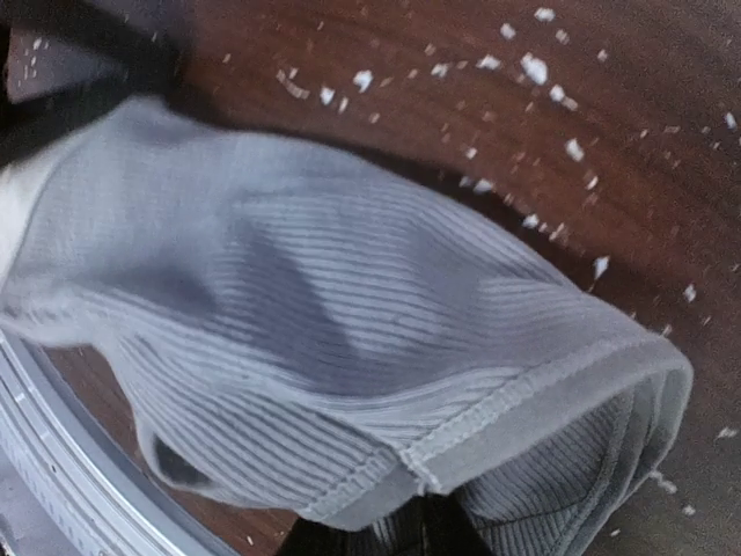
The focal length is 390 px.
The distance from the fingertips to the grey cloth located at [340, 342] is 5.1 cm.
